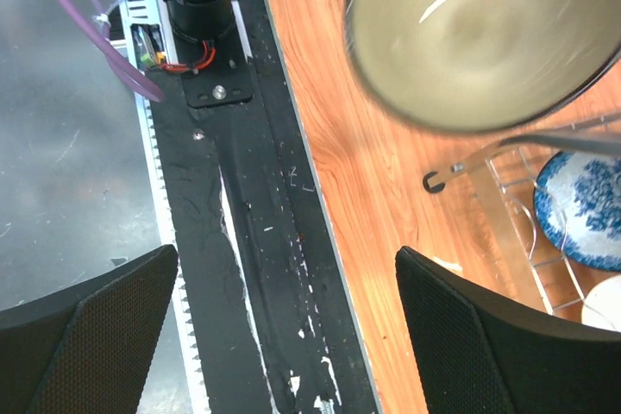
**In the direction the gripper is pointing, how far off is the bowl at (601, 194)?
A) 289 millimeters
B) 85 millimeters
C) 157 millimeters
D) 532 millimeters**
C

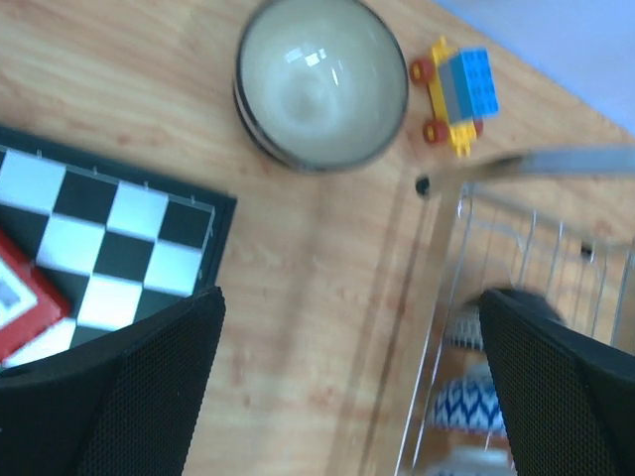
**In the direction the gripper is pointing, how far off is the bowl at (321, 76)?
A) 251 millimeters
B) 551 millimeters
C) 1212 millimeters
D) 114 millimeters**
A

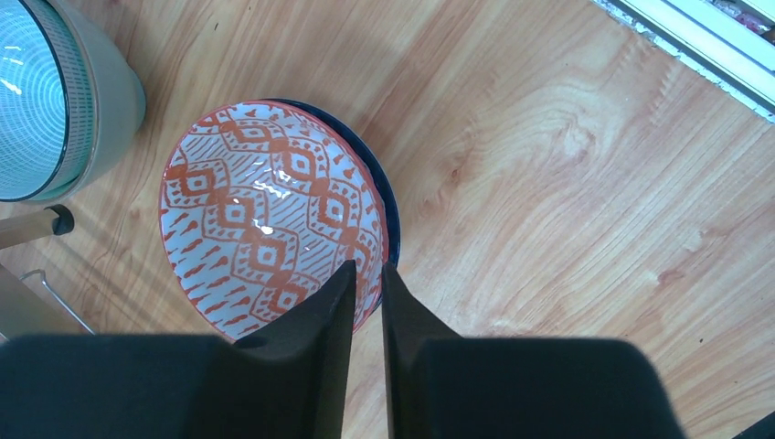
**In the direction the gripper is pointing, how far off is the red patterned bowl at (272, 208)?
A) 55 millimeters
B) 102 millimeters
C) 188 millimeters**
A

